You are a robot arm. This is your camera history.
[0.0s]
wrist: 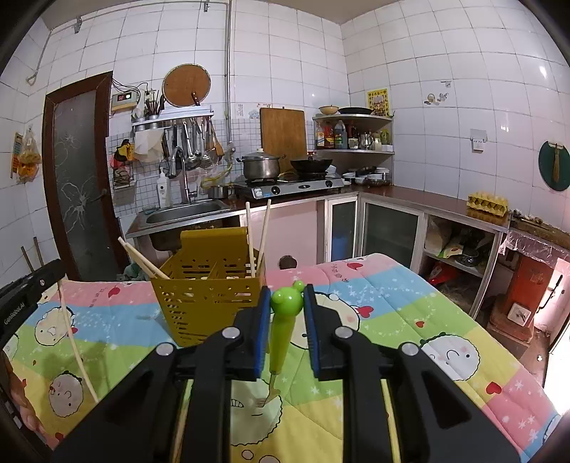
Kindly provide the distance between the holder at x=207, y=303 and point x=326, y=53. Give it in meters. Roughly 2.508 metres.
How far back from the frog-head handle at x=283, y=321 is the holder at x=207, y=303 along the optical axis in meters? Roughly 0.152 metres.
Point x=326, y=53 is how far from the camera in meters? Roughly 1.704 metres.
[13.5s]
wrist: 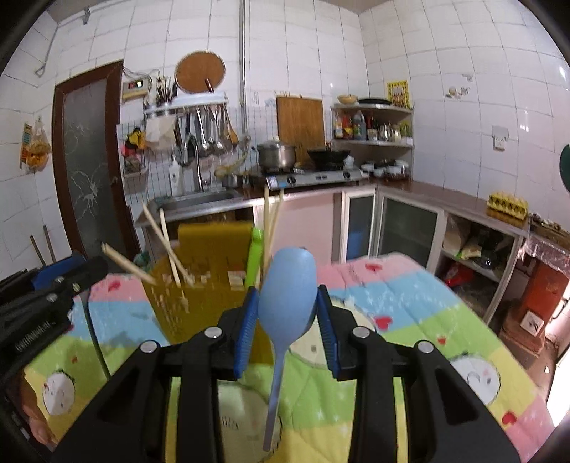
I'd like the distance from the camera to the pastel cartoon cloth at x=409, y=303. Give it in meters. Roughly 0.317 metres.
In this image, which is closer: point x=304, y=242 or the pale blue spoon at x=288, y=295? The pale blue spoon at x=288, y=295.
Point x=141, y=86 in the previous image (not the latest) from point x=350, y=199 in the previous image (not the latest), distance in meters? Roughly 1.771 metres.
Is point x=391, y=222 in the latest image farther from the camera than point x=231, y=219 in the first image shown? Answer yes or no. Yes.
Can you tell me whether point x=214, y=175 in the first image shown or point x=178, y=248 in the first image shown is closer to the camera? Point x=178, y=248 in the first image shown.
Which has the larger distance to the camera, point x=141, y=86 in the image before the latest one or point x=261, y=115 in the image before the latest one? Point x=261, y=115 in the image before the latest one.
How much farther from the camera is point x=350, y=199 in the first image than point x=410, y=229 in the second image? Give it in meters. 0.256 metres.
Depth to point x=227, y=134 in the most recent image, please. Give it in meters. Roughly 1.385 metres.
